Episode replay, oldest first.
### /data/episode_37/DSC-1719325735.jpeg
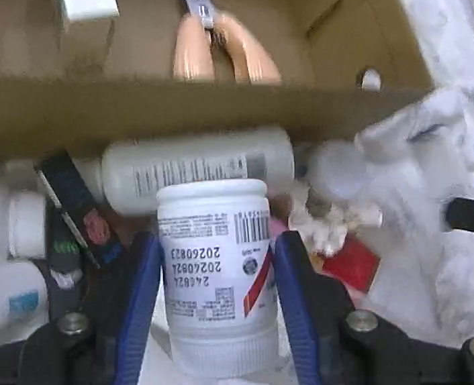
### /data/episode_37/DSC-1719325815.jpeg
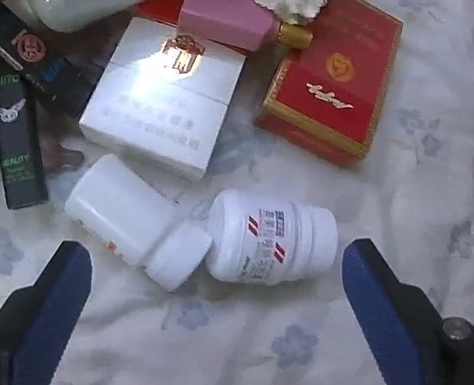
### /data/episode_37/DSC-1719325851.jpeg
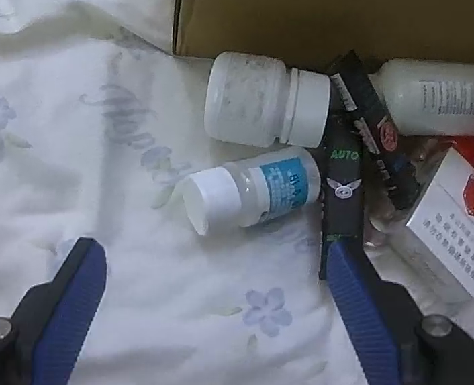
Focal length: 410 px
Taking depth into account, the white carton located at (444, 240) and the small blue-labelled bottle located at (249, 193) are 97 millimeters apart.
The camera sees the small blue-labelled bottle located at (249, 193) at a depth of 160 millimeters.
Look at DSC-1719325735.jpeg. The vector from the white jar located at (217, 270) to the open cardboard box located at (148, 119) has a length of 87 millimeters.
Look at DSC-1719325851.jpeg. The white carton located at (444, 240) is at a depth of 178 millimeters.
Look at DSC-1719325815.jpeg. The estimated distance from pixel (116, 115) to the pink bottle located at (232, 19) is 65 millimeters.
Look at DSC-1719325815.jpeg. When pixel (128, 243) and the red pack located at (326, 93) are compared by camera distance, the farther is the red pack located at (326, 93).
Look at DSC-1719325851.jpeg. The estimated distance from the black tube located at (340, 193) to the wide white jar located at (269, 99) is 50 millimeters.
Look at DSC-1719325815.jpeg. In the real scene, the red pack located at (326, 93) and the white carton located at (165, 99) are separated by 74 millimeters, point to point.
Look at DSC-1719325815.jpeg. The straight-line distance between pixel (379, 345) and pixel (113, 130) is 126 millimeters.
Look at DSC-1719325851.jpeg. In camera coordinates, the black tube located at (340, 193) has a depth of 174 millimeters.
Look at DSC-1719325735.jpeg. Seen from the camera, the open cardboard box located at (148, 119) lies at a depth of 177 millimeters.
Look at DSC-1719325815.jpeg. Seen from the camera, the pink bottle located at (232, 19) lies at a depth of 168 millimeters.
